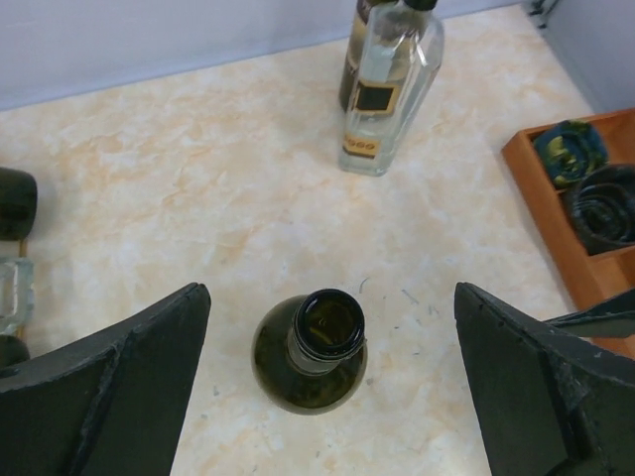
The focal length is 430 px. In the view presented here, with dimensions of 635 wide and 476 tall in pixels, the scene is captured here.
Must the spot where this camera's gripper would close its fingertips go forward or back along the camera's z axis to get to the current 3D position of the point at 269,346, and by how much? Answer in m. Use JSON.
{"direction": "forward", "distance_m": 0.101}

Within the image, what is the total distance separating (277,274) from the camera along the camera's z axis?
473mm

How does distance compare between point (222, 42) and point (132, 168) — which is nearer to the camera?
point (132, 168)

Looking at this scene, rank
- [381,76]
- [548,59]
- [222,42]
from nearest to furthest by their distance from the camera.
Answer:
[381,76] < [222,42] < [548,59]

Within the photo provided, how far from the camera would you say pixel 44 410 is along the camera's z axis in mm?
66

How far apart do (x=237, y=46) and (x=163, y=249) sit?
0.958 ft

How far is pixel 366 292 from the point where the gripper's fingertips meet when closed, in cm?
33.2

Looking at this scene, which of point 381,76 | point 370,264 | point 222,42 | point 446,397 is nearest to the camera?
point 381,76

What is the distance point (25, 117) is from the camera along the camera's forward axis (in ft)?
1.69

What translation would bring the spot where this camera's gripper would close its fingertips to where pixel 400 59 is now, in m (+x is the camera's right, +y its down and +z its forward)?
(0.065, -0.169, 0.205)

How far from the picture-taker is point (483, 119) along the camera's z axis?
0.58m

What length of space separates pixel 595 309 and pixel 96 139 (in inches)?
20.77

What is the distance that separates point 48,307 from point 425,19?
1.461 feet

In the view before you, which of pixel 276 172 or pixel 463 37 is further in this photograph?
pixel 463 37

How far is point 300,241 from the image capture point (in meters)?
0.49

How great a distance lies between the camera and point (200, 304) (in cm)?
14.2

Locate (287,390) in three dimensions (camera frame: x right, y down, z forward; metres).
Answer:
(-0.017, 0.088, 0.247)

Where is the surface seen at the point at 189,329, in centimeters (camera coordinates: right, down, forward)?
(-3.9, 2.8, 13.1)

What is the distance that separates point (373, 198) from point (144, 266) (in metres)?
0.27

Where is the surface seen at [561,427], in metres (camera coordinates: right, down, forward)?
(0.046, 0.036, 0.079)

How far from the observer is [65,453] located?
0.235ft

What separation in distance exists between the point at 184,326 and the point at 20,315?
1.158ft

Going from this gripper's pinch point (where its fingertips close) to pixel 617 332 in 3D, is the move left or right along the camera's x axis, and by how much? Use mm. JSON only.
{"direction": "right", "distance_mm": 189}

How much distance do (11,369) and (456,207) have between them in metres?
0.50

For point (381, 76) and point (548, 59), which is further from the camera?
point (548, 59)

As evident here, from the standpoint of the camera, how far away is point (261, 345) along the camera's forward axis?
0.26 metres

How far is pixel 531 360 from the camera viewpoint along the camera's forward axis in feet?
0.30
